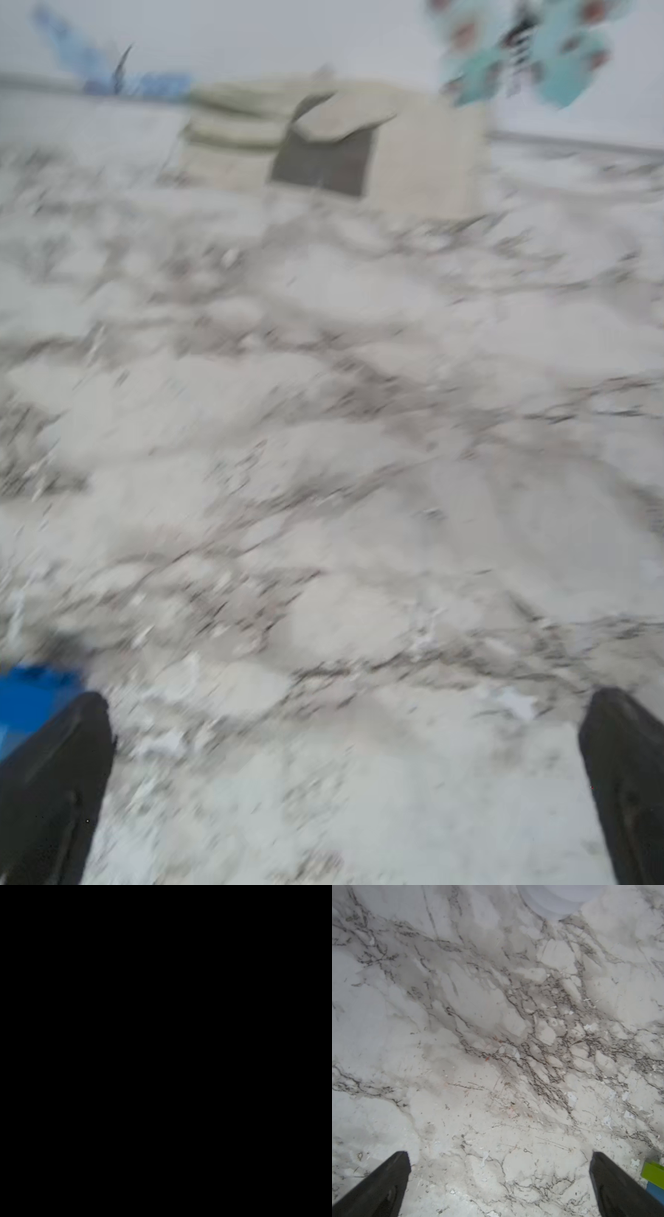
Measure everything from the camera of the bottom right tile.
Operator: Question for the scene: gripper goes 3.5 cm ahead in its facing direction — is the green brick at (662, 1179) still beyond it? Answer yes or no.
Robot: Yes.
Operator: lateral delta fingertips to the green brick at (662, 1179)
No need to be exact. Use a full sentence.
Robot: The lateral move that lines the hand up with the green brick at (662, 1179) is 0.20 m right.
